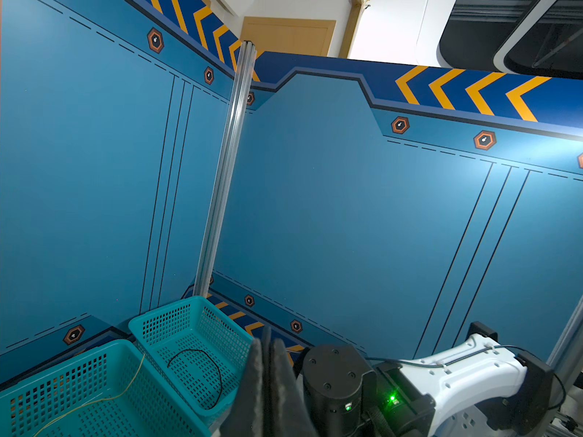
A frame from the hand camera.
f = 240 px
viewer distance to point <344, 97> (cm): 74.0
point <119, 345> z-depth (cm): 57.5
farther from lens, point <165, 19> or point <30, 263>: point <165, 19>
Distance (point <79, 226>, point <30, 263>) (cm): 10.3
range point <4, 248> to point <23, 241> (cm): 2.7
